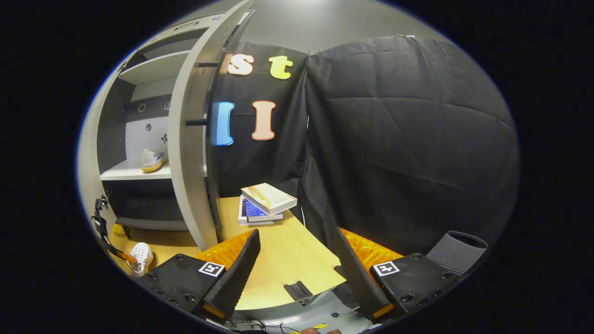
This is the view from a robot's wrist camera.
From where this photo was taken, how far away is the spot at pixel [261, 131]?
(A) 28.4 centimetres
(B) 15.2 centimetres

A

What distance separates the spot at pixel [261, 131] from the spot at pixel [338, 127]?
(A) 8.6 centimetres
(B) 15.3 centimetres

B

How far is the spot at pixel [246, 201] to the spot at pixel [326, 61]?
(A) 125.9 centimetres
(B) 68.9 centimetres
(C) 37.7 centimetres

C

Determine whether the spot at pixel [247, 204] is positioned at a distance of less than 10 centimetres from the camera.
(A) Yes
(B) No

B

So how far is the spot at pixel [359, 205] from the spot at pixel [247, 204]?
(A) 19.8 centimetres
(B) 12.7 centimetres

A

depth from camera for the spot at pixel [246, 201]
(A) 24.3 centimetres
(B) 13.8 centimetres

A

